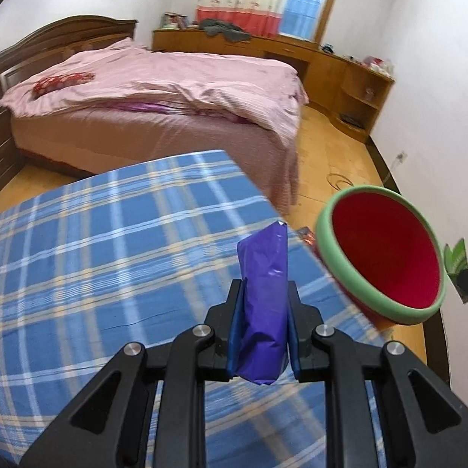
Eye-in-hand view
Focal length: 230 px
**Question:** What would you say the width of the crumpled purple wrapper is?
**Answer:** 1.9 centimetres

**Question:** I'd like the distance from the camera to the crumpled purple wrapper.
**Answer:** 9.3 centimetres

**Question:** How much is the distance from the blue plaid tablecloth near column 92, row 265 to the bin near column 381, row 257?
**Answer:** 50.2 centimetres

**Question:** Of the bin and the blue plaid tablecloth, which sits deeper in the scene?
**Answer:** the bin

